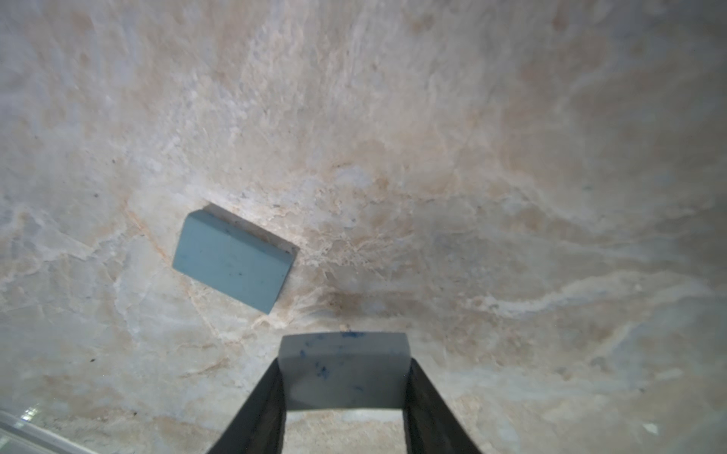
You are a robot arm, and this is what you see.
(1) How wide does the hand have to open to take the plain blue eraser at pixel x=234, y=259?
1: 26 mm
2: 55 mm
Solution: 1
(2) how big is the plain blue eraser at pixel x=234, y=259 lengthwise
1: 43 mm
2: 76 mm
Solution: 1
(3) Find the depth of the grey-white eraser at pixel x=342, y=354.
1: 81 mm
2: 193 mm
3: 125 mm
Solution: 1
